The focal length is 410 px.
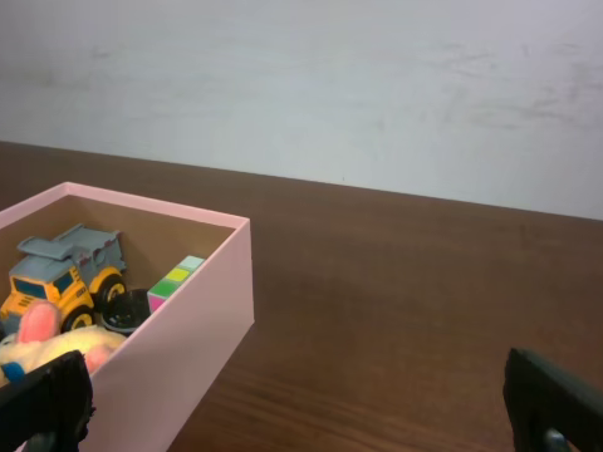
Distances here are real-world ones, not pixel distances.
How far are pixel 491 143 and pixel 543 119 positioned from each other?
0.064 metres

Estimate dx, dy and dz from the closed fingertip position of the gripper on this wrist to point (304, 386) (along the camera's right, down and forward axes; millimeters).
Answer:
(6, 85, 209)

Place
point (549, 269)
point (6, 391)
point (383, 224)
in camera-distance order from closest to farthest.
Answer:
point (6, 391) → point (549, 269) → point (383, 224)

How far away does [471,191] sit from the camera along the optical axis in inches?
23.15

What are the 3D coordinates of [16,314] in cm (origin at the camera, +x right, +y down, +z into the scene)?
(-21.1, 6.6, 29.2)

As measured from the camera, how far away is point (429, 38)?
519mm

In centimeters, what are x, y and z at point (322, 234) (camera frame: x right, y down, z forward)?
(2.5, 1.0, 50.1)

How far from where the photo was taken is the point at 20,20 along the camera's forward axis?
25.83 inches

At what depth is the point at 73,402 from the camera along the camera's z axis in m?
0.085

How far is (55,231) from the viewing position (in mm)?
350

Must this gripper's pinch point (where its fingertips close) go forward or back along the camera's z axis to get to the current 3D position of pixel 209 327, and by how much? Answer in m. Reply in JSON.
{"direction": "forward", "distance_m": 0.182}

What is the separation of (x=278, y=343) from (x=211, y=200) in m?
0.289

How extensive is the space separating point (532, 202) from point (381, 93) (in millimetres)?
258

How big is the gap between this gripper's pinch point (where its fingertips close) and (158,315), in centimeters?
14.1

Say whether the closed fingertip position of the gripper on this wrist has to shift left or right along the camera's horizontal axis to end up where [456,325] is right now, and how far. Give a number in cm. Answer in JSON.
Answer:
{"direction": "right", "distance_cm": 14.2}

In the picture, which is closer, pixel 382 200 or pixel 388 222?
pixel 388 222

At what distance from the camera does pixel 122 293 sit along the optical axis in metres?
0.345

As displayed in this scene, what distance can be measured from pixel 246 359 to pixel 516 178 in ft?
1.472

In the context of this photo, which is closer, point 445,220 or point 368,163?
point 445,220

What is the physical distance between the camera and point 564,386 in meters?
0.077

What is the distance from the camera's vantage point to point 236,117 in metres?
0.632

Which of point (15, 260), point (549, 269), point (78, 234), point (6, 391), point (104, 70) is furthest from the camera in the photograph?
point (104, 70)

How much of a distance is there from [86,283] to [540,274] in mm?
445

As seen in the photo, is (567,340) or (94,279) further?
(567,340)

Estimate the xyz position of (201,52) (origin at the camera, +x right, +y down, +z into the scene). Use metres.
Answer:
(-0.150, -0.260, 0.601)

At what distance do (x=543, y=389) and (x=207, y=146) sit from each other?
2.100 feet

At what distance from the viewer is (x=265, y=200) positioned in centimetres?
57.8
